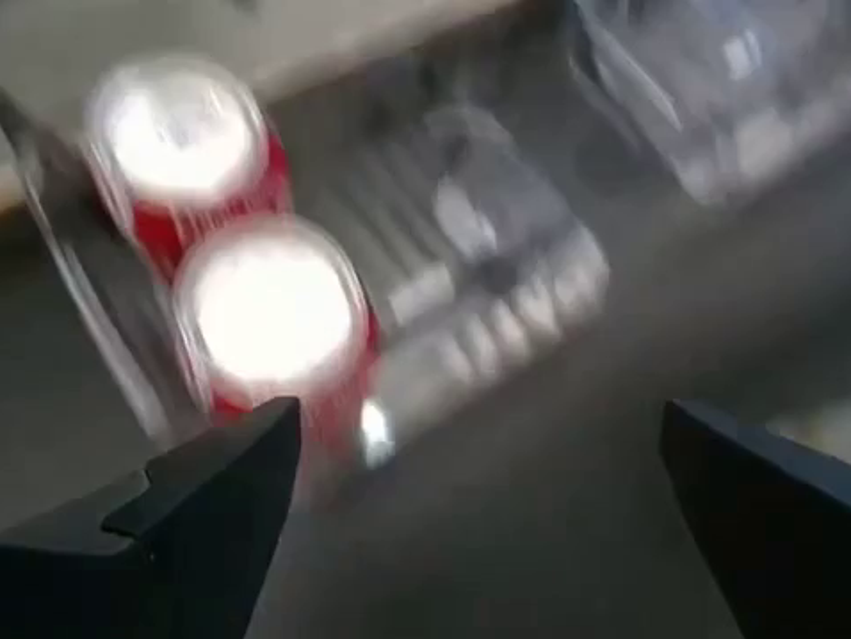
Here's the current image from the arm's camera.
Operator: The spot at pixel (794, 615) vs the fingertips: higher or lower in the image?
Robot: Lower.
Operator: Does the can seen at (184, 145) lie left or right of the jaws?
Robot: Left.
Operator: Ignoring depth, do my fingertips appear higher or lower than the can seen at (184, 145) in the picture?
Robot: Lower.
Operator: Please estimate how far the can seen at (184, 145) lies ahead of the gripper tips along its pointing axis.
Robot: Roughly 0.099 m.
